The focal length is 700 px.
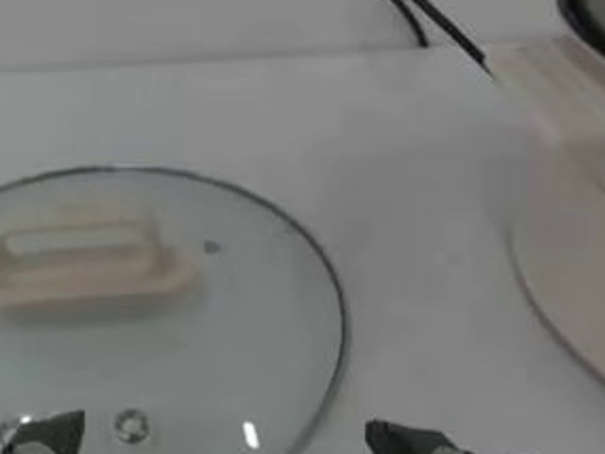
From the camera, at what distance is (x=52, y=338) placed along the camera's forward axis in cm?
34.7

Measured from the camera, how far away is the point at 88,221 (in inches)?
13.31

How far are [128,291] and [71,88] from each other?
30.4 centimetres

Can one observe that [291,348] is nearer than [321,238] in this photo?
Yes

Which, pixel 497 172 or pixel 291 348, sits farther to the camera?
pixel 497 172

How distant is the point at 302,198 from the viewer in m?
0.470

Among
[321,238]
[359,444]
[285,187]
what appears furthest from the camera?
[285,187]

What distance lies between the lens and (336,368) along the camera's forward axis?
350mm

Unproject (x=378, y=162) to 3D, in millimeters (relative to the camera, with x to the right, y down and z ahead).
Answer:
(51, -45, 510)

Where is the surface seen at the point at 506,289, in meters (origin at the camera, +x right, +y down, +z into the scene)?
(0.111, 0.036, 0.411)

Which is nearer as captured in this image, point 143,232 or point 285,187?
point 143,232

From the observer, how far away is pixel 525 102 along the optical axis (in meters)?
0.315

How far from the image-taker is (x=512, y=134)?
0.545m

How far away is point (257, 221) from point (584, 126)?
0.204 metres

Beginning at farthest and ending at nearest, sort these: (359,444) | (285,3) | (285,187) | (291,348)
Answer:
(285,3)
(285,187)
(291,348)
(359,444)

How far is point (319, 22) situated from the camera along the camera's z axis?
64.4cm

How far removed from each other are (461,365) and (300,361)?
8.1 cm

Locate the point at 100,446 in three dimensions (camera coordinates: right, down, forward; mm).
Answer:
(-91, 99, 301)

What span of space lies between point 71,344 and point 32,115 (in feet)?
0.881

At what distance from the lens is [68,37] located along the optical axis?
1.976ft

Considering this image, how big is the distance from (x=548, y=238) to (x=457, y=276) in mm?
58

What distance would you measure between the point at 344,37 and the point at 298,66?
0.059m

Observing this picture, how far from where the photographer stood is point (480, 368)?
1.192ft
